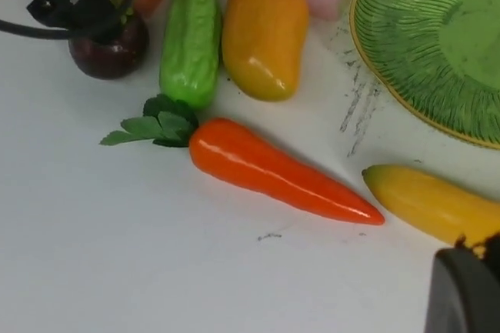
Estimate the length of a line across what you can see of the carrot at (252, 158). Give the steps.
Physical size ~ 16.7 cm
Edges: (130, 119), (357, 193)
Size in the image = sqrt((357 - 130)**2 + (193 - 119)**2) = 239 px
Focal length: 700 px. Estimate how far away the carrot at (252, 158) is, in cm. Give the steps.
Depth = focal length * physical size / size in the image = 700 * 16.7 / 239 = 48.9 cm
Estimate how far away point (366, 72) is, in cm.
55.1
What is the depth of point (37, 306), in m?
0.488
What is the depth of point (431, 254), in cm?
46.9
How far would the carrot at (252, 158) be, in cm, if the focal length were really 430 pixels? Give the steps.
Depth = focal length * physical size / size in the image = 430 * 16.7 / 239 = 30.0 cm
